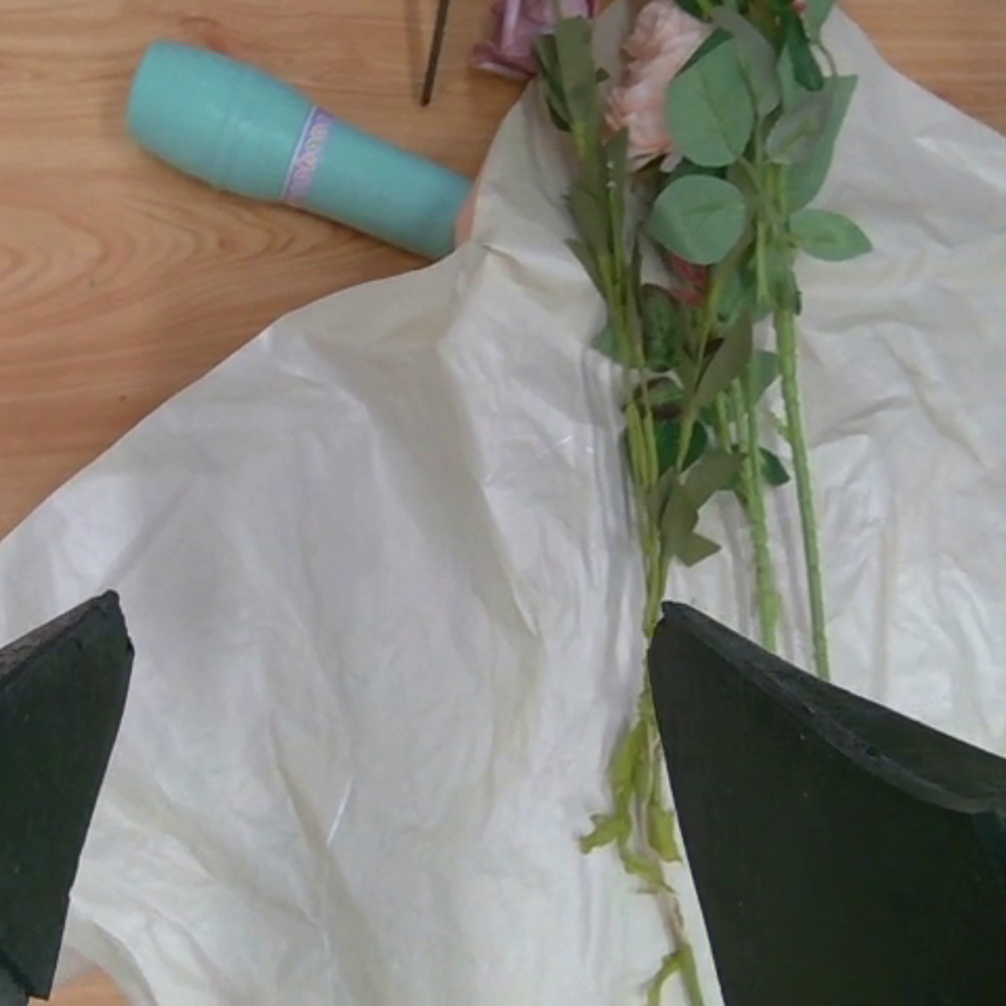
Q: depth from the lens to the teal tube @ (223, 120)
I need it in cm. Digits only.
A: 31.8
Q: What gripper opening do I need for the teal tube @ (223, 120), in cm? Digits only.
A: 3.6
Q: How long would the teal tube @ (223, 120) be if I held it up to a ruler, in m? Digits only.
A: 0.123
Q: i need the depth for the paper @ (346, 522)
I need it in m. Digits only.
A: 0.306
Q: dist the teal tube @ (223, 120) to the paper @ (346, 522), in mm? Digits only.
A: 149
